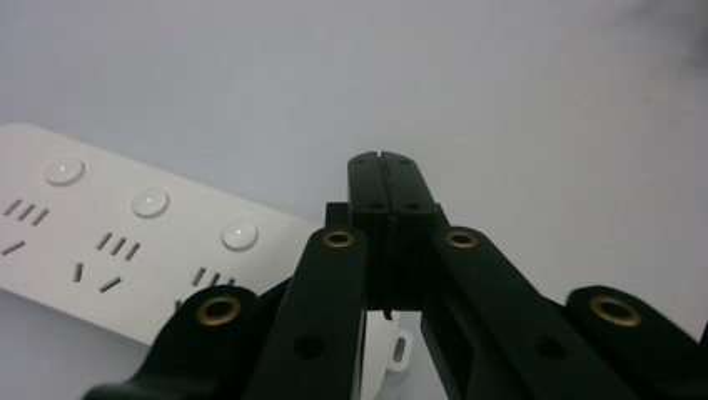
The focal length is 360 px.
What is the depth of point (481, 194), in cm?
21.9
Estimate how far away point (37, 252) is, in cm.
13.9
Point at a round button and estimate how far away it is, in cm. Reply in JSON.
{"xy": [239, 234], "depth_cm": 15.2}
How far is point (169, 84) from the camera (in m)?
0.237
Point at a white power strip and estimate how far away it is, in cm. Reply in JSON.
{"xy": [124, 237], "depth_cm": 14.6}
